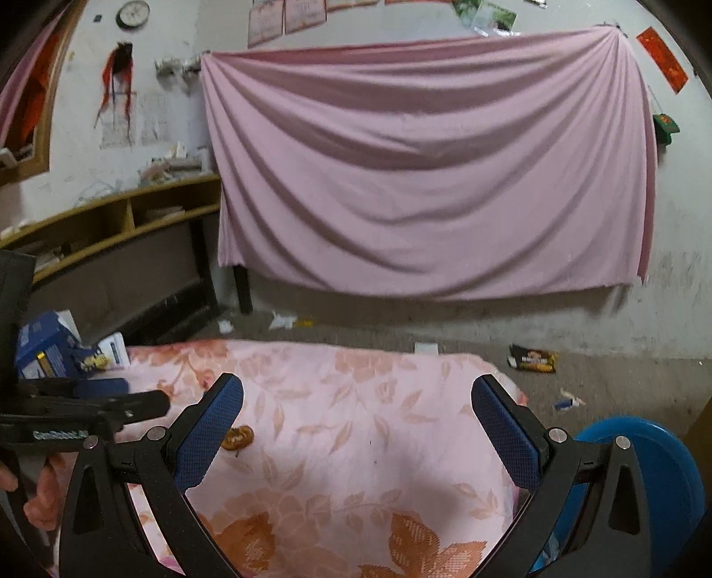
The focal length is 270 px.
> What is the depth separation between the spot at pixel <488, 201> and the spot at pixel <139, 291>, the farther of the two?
8.2 inches
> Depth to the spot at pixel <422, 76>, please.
26.0 inches
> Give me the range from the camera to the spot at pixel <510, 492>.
4.9 inches
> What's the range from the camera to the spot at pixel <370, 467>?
6.1 inches
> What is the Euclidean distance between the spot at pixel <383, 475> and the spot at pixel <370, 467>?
0.5 inches
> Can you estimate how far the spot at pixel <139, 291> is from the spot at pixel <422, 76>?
57.0 inches
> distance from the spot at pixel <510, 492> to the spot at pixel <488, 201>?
34.0 inches
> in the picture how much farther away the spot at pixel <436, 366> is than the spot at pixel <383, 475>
3.4 inches
